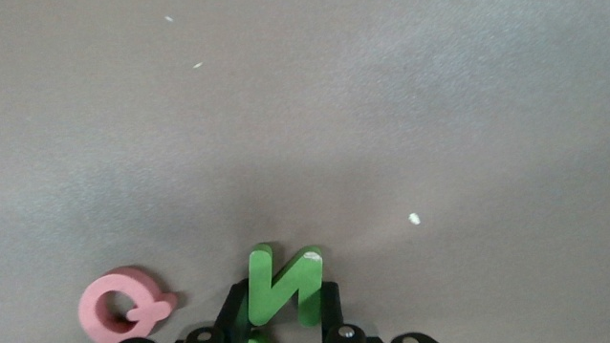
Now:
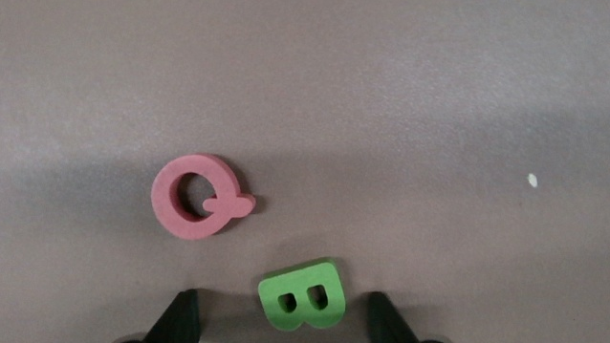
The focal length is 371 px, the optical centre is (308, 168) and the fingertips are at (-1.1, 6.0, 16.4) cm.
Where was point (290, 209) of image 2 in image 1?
[210, 296]
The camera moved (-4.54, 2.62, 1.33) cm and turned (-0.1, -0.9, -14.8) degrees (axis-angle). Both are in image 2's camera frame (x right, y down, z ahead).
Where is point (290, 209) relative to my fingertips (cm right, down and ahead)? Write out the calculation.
In image 1: (210, 296)
Lens distortion: small
With the camera's turn undone = (210, 296) rotated by (0.1, 0.9, 14.8) degrees = (187, 266)
Disparity in x = 187 - 290 = -103 px
Pixels from centre = 187 - 308 = -121 px
Depth = (focal length * move right - pixels from centre * move ahead) / disparity = (371 * (-4.54) - (-121) * 1.33) / (-103) = (-1684.34 - (-160.93)) / (-103) = -1523.41 / (-103) = 14.8 cm
Right of the camera = (x - centre x) * depth / focal length = (290 - 308) * 14.8 / 371 = -0.7 cm
Down from the camera = (y - centre y) * depth / focal length = (209 - 168) * 14.8 / 371 = 1.6 cm
From the fingertips = (right, down, depth) - fingertips = (-0.7, 1.6, 14.8) - (-1.1, 6.0, 16.4) = (0.4, -4.4, -1.6) cm
Between the fingers? no
